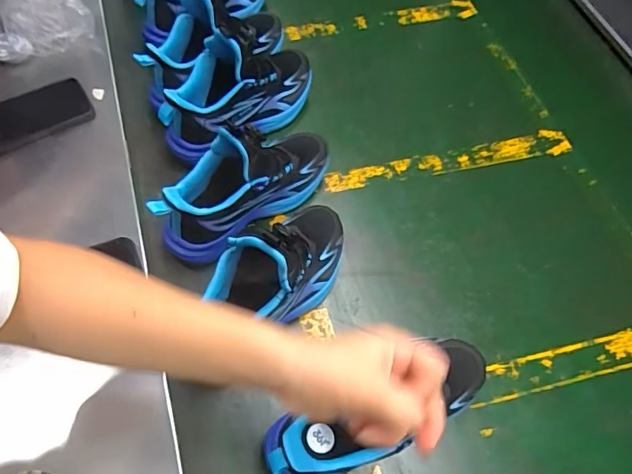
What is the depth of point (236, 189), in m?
0.528
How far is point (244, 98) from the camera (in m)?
0.594
